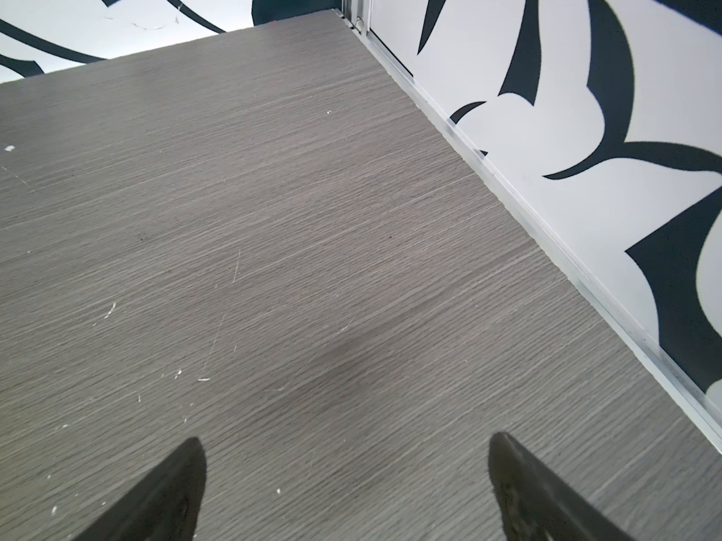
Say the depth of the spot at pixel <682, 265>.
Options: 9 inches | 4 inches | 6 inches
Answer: 9 inches
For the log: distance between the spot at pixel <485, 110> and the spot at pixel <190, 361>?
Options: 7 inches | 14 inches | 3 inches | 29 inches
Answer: 14 inches
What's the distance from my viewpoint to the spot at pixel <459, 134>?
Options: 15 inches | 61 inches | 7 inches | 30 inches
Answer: 15 inches
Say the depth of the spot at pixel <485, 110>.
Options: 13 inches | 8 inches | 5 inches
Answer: 13 inches
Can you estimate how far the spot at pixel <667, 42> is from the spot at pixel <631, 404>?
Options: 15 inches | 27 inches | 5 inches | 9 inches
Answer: 9 inches
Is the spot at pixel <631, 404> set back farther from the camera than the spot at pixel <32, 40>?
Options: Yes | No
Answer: No
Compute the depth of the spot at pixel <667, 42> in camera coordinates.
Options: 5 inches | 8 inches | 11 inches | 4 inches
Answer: 8 inches
